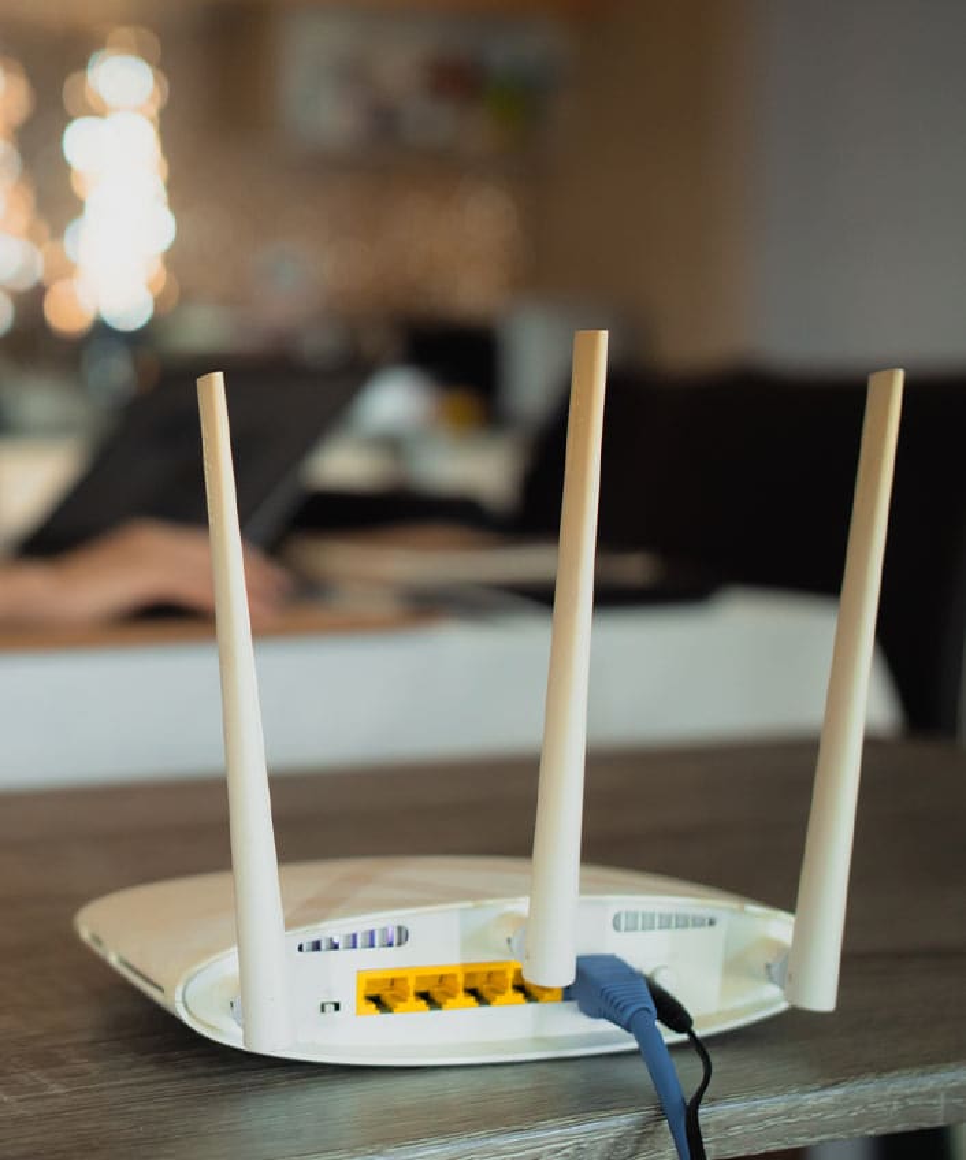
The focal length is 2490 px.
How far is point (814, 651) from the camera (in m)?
1.448
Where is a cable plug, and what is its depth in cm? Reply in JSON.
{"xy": [610, 991], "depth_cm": 65.0}
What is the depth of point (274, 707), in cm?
127.3
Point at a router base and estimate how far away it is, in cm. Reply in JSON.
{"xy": [437, 956], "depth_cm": 65.6}
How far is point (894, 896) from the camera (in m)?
0.834
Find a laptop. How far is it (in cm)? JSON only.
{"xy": [175, 454], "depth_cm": 150.6}
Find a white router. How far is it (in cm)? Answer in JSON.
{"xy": [494, 913], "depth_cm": 65.7}
